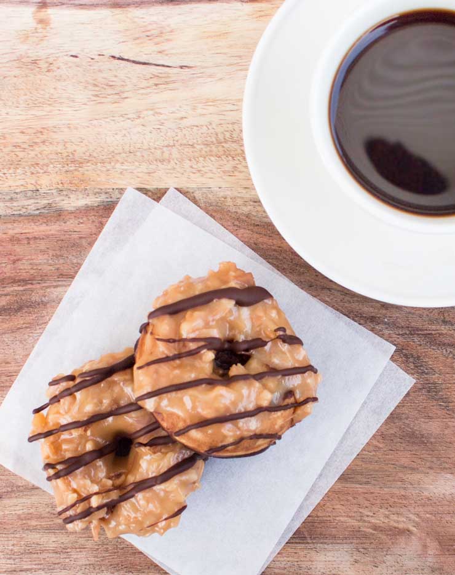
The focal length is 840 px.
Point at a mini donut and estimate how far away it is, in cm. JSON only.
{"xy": [222, 366], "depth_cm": 32.3}
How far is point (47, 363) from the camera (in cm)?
35.2
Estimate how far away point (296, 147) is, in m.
0.310
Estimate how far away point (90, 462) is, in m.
0.313
